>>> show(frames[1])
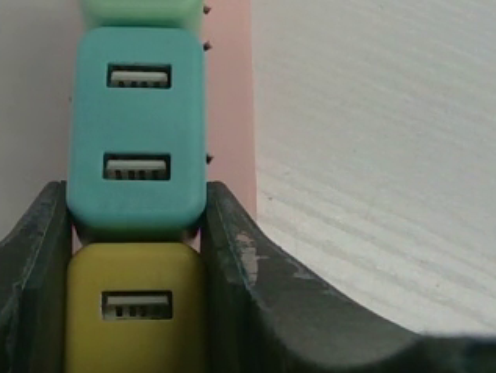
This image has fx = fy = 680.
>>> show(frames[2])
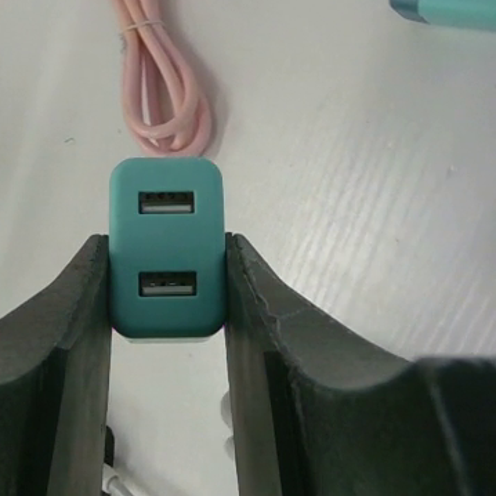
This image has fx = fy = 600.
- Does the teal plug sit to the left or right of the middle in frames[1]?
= left
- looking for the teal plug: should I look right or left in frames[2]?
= left
